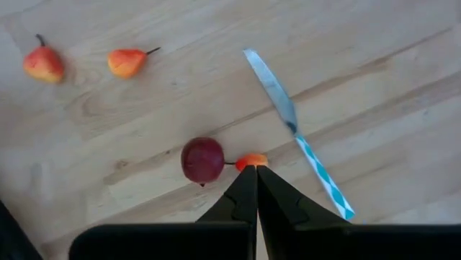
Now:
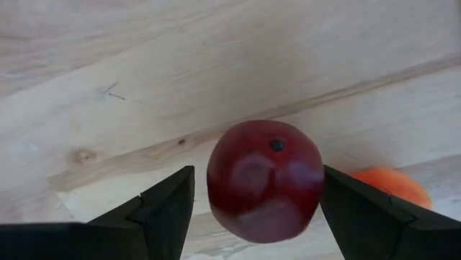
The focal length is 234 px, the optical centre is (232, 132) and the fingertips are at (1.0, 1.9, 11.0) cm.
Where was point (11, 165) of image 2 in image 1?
[86, 173]
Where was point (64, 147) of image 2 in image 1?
[112, 161]
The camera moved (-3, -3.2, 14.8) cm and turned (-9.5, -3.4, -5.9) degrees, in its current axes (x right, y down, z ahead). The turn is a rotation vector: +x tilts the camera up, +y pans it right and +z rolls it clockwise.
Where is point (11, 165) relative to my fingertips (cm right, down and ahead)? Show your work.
Same point in image 1: (86, 173)
Lens distortion: small
With the camera's turn undone = (86, 173) rotated by (9.5, 3.4, 5.9) degrees = (105, 119)
Parallax in x = 105 - 11 = 94 px
Pixels from centre = 105 - 232 = -127 px
Depth = (focal length * move right - pixels from centre * move ahead) / parallax = (234 * (-3) - (-127) * 14.8) / 94 = (-702 - (-1879.6)) / 94 = 1177.6 / 94 = 12.5 cm
Right of the camera = (x - centre x) * depth / focal length = (11 - 232) * 12.5 / 234 = -11.8 cm
Down from the camera = (y - centre y) * depth / focal length = (165 - 132) * 12.5 / 234 = 1.8 cm
From the fingertips = (right, down, depth) - fingertips = (-11.8, 1.8, 12.5) - (1.0, 1.9, 11.0) = (-12.8, -0.1, 1.5) cm
Would closing now pinch that exact spot? no
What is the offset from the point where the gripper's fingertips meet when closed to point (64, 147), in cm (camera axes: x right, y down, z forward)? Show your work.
Same point in image 1: (112, 161)
Lens distortion: small
With the camera's turn undone = (112, 161) rotated by (9.5, 3.4, 5.9) degrees = (129, 110)
Parallax in x = 129 - 64 = 65 px
Pixels from centre = 129 - 232 = -103 px
Depth = (focal length * move right - pixels from centre * move ahead) / parallax = (234 * (-3) - (-103) * 14.8) / 65 = (-702 - (-1524.4)) / 65 = 822.4 / 65 = 12.7 cm
Right of the camera ~ -9.3 cm
Down from the camera ~ 0.8 cm
From the fingertips = (right, down, depth) - fingertips = (-9.3, 0.8, 12.7) - (1.0, 1.9, 11.0) = (-10.3, -1.1, 1.7) cm
Would closing now pinch that exact spot? no
